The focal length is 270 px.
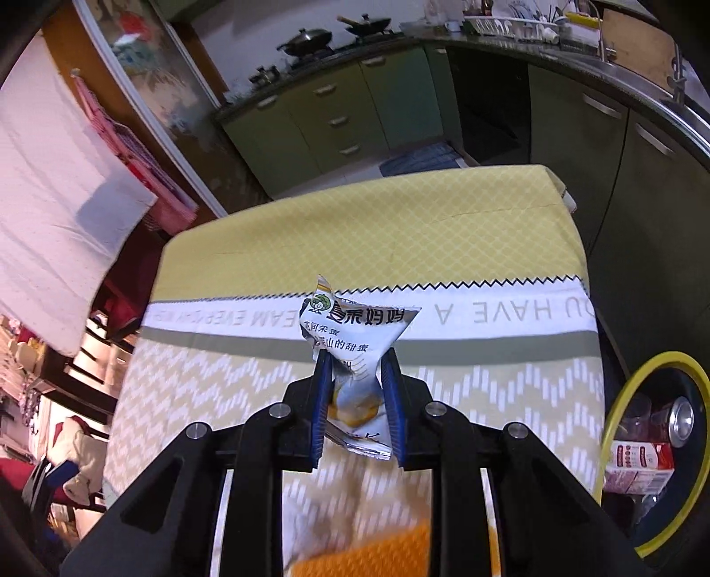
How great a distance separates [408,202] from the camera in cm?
28.2

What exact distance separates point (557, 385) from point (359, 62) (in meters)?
1.626

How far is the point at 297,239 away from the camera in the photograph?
1.080 ft

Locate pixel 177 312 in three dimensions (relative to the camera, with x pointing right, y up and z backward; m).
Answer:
(-0.272, -0.034, -0.366)

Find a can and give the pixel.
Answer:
[679, 417]

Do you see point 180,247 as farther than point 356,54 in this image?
No

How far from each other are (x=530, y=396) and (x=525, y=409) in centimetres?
1.1

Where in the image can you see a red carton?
[639,457]

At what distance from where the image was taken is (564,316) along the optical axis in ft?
0.594

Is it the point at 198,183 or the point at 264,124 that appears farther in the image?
the point at 264,124

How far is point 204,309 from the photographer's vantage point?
344 millimetres

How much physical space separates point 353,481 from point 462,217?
0.841 ft

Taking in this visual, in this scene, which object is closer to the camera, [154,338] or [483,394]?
[483,394]

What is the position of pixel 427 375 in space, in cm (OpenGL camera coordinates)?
(5.7, -6.5, -20.2)

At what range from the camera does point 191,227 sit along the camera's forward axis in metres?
1.129

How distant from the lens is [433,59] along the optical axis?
1065 millimetres

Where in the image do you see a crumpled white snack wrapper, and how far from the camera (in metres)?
(350,323), 0.110 metres

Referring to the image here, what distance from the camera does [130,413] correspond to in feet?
0.948

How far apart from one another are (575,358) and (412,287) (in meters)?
0.159

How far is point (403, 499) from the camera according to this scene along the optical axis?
0.507 feet
